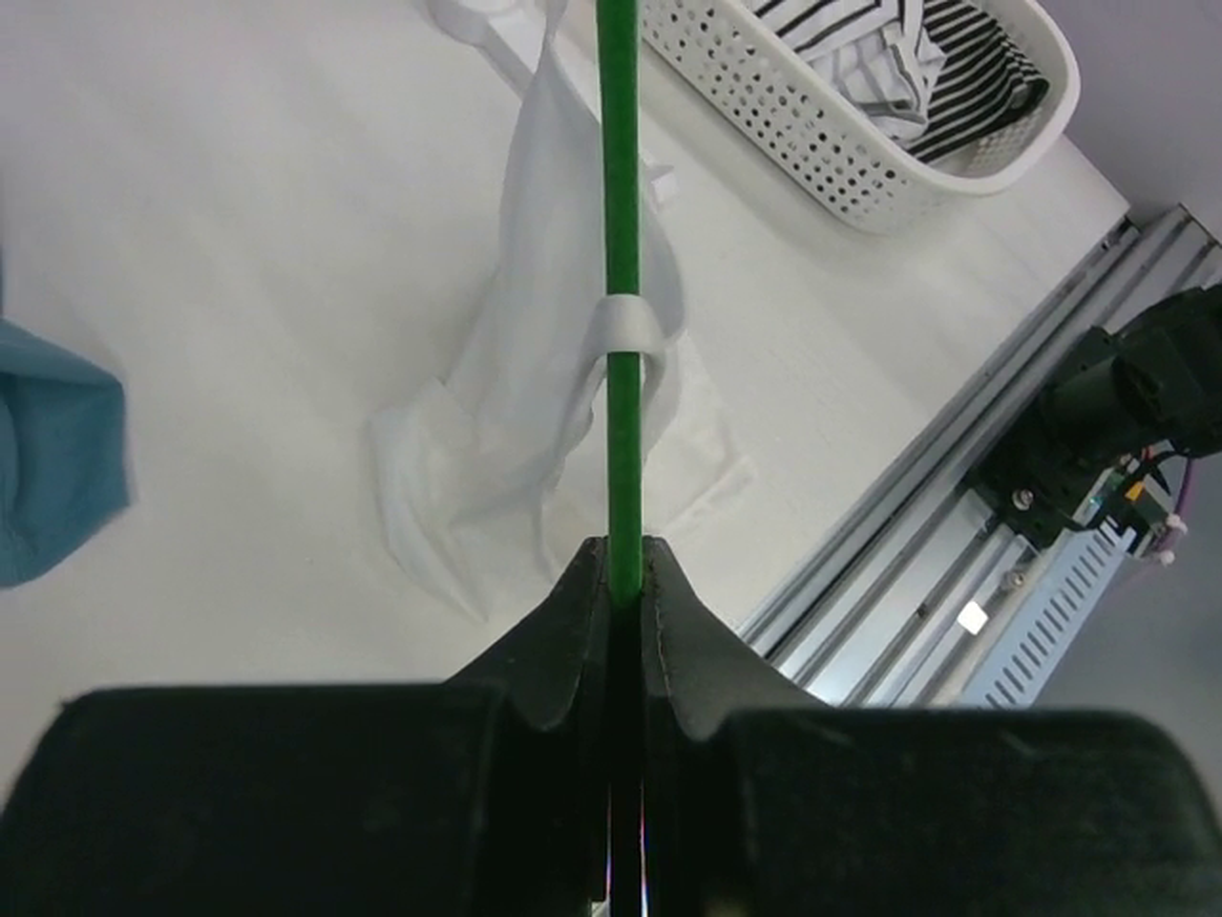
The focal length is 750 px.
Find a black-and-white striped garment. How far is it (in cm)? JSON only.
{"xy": [990, 85], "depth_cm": 54.3}
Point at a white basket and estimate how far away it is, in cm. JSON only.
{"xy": [808, 128], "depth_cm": 47.4}
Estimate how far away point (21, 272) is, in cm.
35.0
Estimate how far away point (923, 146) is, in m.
0.550
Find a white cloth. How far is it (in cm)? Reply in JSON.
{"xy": [485, 505], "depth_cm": 37.8}
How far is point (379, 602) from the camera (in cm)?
35.0
